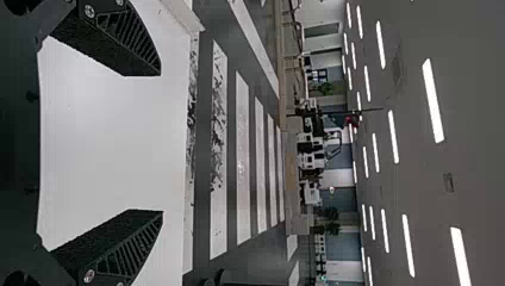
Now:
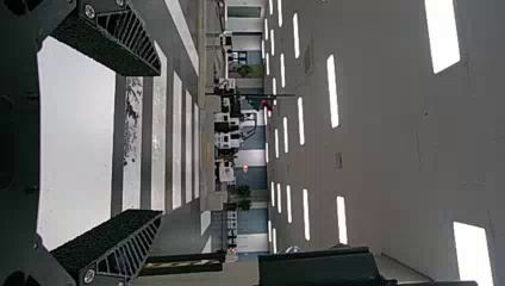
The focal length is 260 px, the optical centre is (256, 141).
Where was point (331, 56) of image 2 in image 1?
[427, 61]
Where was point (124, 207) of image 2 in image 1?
[212, 232]
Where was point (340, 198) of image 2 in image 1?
[455, 229]
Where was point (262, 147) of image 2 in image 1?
[349, 166]
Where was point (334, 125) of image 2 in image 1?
[437, 140]
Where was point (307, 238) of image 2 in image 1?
[412, 274]
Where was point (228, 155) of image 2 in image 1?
[312, 176]
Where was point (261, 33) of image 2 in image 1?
[341, 49]
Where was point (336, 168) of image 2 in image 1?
[445, 192]
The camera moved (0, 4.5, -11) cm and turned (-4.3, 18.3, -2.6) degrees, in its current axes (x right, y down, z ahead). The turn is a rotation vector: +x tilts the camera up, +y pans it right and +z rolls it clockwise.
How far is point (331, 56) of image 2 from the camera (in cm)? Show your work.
In image 1: (427, 61)
Lens distortion: small
With the camera's turn undone = (427, 61) rotated by (4.3, -18.3, 2.6) degrees = (332, 57)
Parallax in x = 332 − 331 = 1 px, too small to triangulate
Depth ≈ 459.8 cm
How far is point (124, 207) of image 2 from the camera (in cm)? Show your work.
In image 1: (212, 232)
Lens distortion: small
With the camera's turn undone = (212, 232) rotated by (4.3, -18.3, 2.6) degrees = (116, 215)
Parallax in x = 116 − 124 = -8 px, too small to triangulate
Depth ≈ 236.0 cm
